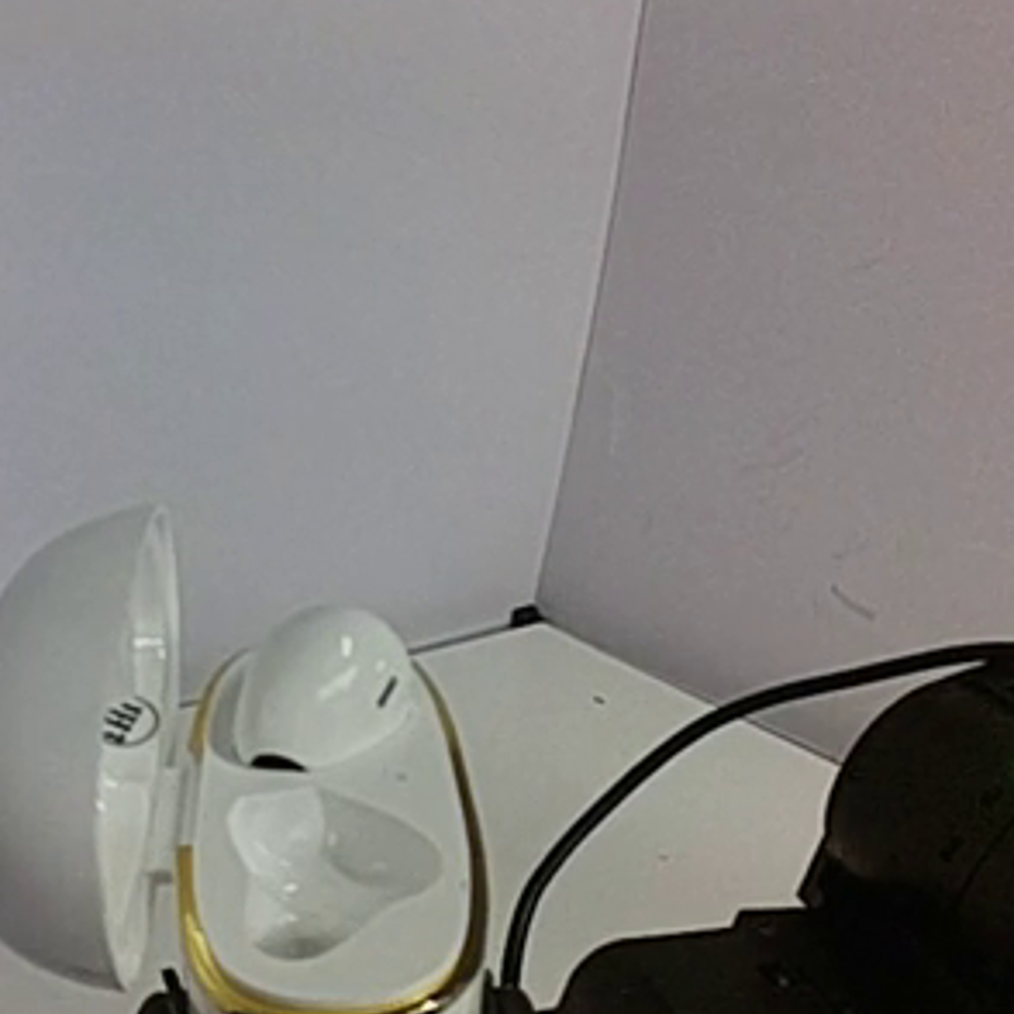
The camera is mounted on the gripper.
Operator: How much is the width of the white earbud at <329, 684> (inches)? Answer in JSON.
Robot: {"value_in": 0.6}
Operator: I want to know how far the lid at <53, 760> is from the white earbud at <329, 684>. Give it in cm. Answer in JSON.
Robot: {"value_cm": 2.5}
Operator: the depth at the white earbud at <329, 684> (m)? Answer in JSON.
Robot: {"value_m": 0.097}
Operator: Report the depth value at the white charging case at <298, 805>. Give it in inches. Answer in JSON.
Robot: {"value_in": 3.5}
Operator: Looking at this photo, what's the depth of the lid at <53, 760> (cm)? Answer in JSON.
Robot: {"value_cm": 8.3}
